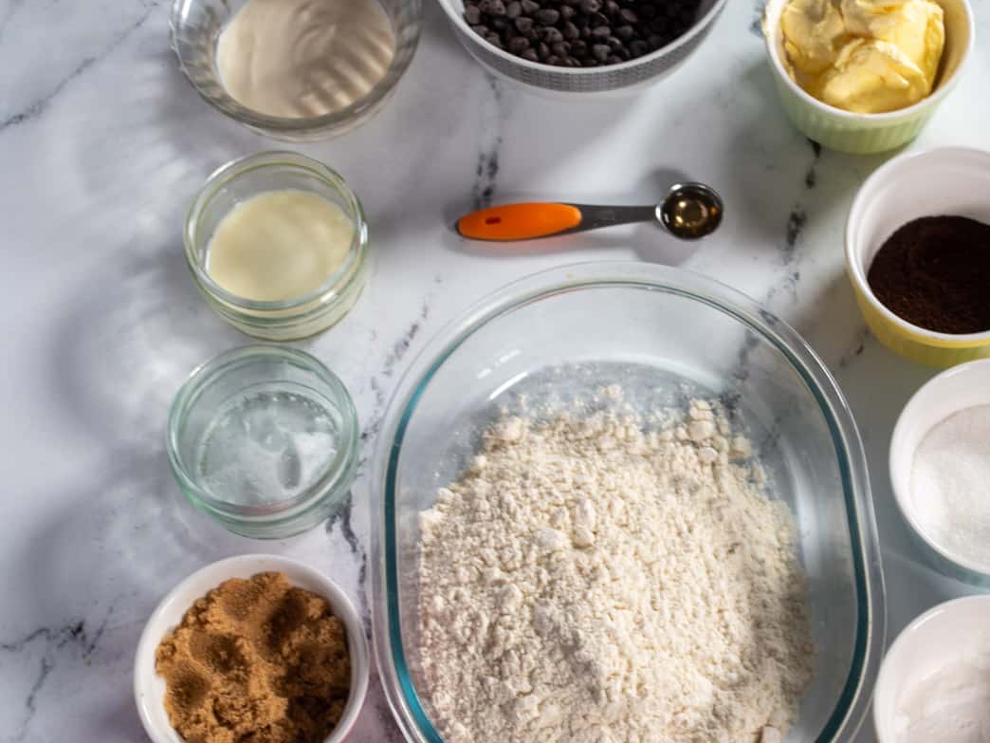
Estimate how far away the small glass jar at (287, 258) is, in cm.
69.6
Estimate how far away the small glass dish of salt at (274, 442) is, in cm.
69.5
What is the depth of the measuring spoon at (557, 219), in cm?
70.7
